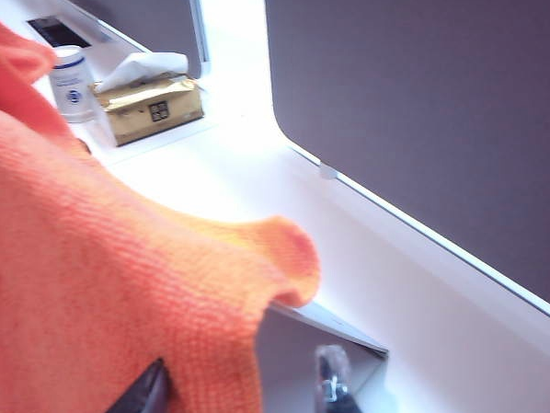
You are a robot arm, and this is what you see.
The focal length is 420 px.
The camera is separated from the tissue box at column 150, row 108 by 574 millimetres.
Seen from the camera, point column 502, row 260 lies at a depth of 330 millimetres.
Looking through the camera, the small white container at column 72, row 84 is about 617 millimetres away.
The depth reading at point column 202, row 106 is 620 millimetres.
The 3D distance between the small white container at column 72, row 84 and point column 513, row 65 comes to 578 millimetres.
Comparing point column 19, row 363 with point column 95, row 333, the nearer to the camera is point column 95, row 333.
